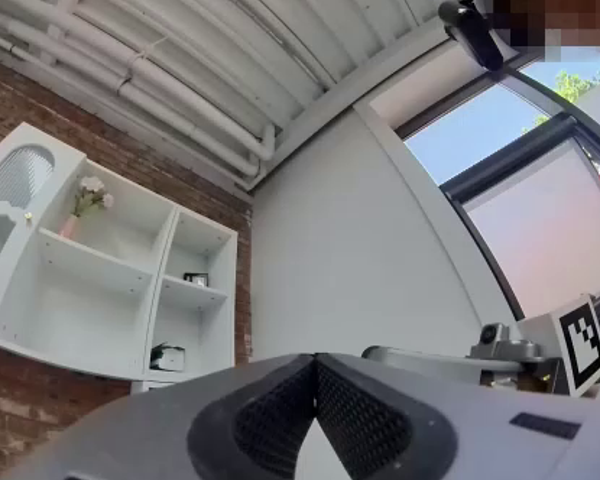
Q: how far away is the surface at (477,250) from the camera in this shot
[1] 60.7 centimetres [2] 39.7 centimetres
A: [1]
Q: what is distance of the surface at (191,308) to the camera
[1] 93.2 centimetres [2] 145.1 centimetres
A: [1]
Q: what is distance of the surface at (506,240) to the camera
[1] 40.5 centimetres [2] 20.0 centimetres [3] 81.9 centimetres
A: [3]
